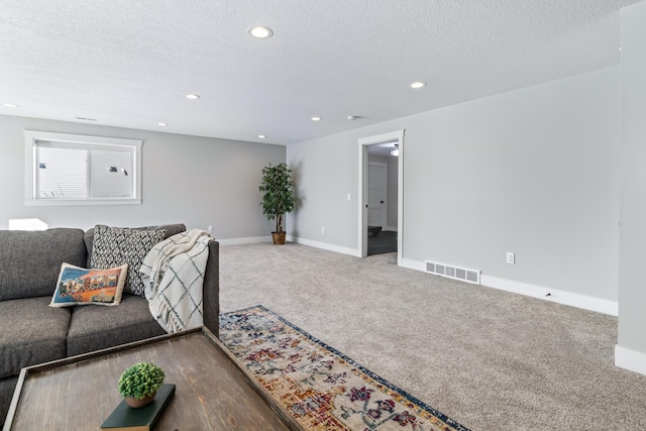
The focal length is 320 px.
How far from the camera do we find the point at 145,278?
214 centimetres

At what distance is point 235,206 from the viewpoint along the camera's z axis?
23.5 ft

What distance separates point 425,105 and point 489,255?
6.93 feet

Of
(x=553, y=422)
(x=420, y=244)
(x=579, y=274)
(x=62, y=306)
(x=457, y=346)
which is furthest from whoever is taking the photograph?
(x=420, y=244)

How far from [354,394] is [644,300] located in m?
1.93

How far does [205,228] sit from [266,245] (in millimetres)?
1340

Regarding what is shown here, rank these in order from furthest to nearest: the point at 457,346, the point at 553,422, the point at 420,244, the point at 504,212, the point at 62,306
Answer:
1. the point at 420,244
2. the point at 504,212
3. the point at 457,346
4. the point at 62,306
5. the point at 553,422

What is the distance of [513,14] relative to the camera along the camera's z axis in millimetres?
2182

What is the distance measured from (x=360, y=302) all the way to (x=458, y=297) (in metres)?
1.12

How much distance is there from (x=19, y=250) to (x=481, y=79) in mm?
4147

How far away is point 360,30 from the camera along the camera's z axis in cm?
239

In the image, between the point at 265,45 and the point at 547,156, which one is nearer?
the point at 265,45

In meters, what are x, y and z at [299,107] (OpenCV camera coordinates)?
(-0.33, -1.48, 4.40)

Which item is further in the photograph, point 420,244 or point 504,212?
point 420,244

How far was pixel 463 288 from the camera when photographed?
3904 mm

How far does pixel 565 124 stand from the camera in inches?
130

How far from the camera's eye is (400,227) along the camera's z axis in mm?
5098

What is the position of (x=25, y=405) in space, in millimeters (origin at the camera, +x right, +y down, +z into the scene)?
(-970, 619, 1047)

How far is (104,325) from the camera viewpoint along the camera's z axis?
69.4 inches

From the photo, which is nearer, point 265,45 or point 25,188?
point 265,45

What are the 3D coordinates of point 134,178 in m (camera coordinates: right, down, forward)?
(-3.51, -0.70, 5.99)

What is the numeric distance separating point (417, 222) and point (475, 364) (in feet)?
9.47

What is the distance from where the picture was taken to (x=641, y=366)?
2031 mm
